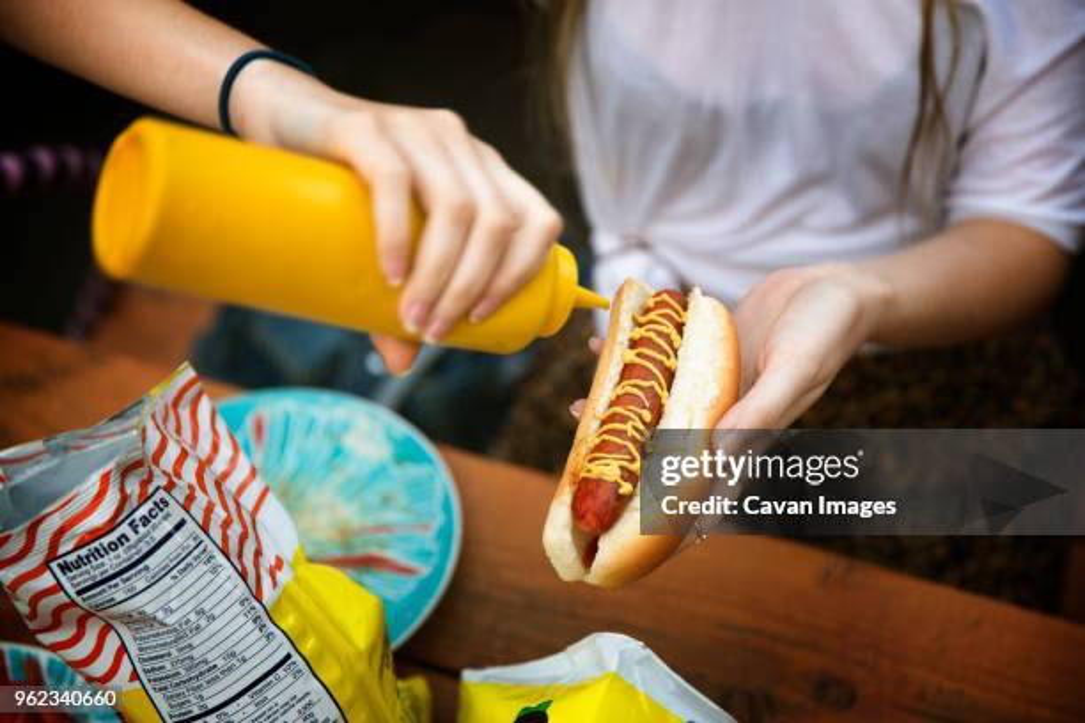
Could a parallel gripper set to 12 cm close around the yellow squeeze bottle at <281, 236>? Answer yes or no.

yes

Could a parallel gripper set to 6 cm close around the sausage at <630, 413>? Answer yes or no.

yes

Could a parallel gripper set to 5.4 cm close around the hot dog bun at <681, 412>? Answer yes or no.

no

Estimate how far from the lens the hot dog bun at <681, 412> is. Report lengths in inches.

The depth is 25 in.

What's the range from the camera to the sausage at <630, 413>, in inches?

24 in from the camera.

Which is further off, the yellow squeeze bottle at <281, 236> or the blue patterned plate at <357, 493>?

The farther one is the blue patterned plate.

